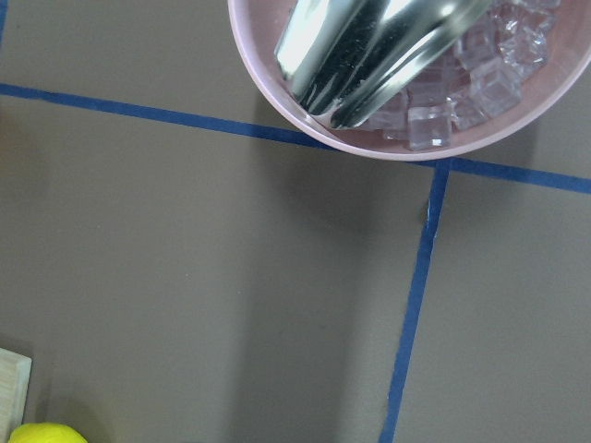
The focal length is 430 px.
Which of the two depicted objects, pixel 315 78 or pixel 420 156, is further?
pixel 315 78

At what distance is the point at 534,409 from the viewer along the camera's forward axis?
0.987 ft

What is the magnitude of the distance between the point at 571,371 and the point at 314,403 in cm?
18.5

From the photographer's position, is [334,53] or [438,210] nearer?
[334,53]

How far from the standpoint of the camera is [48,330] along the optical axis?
0.377m

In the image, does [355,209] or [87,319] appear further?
[87,319]

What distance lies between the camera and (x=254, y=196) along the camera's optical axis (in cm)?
34.0

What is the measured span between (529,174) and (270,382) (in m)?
0.248

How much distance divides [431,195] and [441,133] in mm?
62

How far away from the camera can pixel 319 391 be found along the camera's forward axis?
330 millimetres

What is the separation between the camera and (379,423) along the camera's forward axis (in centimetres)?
32.1

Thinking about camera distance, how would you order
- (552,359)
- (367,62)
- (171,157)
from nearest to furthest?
(367,62) → (552,359) → (171,157)

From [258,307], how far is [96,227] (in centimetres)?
15.8

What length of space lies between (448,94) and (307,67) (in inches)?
3.49

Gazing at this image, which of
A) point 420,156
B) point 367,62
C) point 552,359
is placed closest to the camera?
point 420,156

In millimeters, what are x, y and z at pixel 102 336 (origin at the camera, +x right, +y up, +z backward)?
(-166, -100, -367)

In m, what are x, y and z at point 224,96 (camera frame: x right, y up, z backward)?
(-0.058, 0.100, -0.345)

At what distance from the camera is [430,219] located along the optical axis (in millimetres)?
314

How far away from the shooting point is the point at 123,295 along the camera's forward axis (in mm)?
363

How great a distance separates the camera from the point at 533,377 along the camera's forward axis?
0.301 m

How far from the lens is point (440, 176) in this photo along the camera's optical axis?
0.313 metres

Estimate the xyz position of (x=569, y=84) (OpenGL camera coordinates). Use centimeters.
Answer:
(13.4, 6.7, -20.9)

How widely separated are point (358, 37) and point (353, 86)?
0.028 meters
